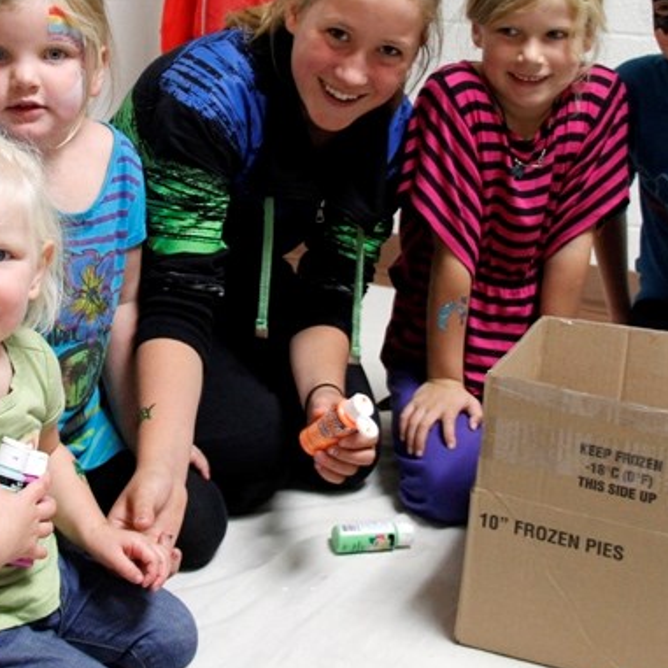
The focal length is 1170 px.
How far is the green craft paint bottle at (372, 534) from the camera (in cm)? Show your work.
Endpoints: (328, 541), (415, 532)
True size ~ 11.0 cm
Size in pixels = sqrt((415 - 328)**2 + (541 - 532)**2) = 87 px
Distance from the camera = focal length * true size / size in pixels = 1170 * 11.0 / 87 = 147.9 cm
